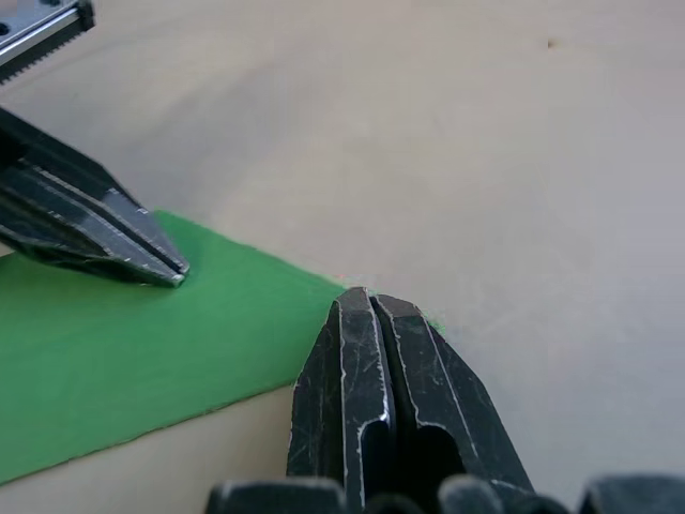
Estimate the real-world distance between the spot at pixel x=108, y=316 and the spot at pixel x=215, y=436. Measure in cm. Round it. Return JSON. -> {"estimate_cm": 5}
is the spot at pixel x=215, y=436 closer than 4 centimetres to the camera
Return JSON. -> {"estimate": false}
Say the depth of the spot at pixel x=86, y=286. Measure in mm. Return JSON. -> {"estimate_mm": 120}
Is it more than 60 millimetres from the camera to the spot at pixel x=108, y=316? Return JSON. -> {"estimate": true}
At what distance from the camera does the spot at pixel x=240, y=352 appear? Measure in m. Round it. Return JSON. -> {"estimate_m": 0.10}
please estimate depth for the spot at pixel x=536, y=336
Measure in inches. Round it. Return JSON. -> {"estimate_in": 4}
